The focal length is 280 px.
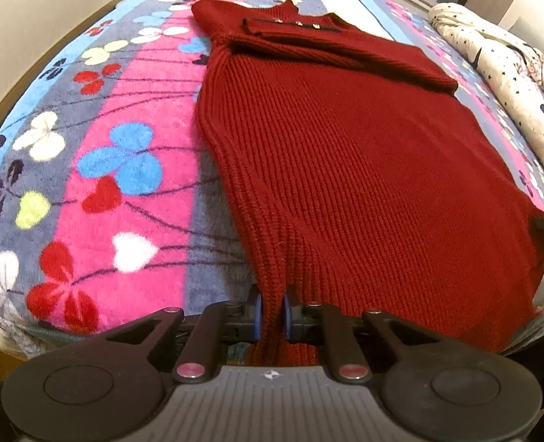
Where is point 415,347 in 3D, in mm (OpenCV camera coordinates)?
(41, 36, 64)

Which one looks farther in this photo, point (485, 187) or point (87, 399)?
point (485, 187)

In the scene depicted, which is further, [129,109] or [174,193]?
[129,109]

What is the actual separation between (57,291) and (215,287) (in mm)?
117

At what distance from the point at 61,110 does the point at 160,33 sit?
20.2 cm

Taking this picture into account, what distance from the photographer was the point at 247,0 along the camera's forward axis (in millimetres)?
473

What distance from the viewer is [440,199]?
0.824ft

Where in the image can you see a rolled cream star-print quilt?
(510, 87)

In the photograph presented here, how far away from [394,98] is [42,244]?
1.417ft

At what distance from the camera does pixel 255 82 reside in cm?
26.5

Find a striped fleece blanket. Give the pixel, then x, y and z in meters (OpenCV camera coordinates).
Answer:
[108, 154], at (-0.136, -0.056, 0.196)

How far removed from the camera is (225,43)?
27.5 centimetres

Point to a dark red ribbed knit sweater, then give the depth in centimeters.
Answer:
(355, 154), 25.0 centimeters

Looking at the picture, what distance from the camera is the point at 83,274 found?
6.08 inches

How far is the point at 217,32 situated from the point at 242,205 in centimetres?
26.4

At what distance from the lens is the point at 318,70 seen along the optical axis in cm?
31.5

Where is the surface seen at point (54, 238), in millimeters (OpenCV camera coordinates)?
(-161, 12, 158)

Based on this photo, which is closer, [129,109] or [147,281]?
[147,281]

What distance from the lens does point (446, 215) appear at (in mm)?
242

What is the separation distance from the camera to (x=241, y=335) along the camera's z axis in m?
0.096
